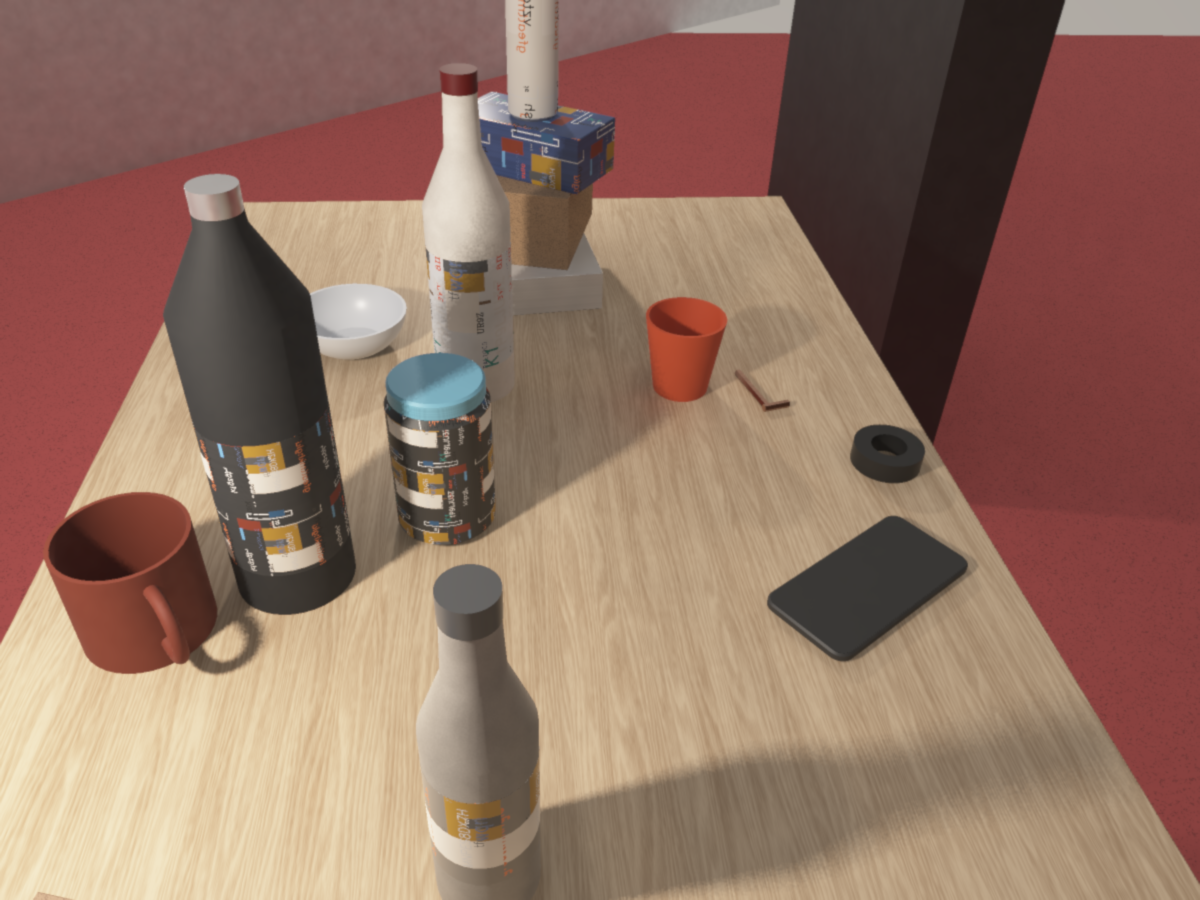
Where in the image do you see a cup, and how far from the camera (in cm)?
(680, 354), 90.6 cm

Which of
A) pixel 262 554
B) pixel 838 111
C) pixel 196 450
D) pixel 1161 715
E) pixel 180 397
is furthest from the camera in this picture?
pixel 838 111

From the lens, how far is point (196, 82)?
3.334m

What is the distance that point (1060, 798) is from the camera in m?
0.612

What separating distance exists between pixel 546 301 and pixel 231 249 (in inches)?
20.79

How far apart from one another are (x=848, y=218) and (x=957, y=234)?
31.7cm

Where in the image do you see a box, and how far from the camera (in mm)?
(547,145), 1006 mm

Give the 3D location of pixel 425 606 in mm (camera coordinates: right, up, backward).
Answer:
(-130, -116, -725)

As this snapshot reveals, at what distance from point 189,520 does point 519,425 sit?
327mm

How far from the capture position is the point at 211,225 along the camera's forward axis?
0.559 m

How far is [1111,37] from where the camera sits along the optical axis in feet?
16.719

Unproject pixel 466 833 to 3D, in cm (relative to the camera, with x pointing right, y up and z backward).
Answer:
(-6.6, -19.1, -48.5)

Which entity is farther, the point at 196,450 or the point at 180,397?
the point at 180,397

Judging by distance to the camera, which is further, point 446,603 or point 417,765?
point 417,765

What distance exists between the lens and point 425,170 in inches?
133.27

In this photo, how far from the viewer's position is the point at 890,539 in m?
0.787

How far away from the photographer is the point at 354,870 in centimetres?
56.1

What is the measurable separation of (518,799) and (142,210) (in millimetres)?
3072

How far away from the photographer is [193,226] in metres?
0.565
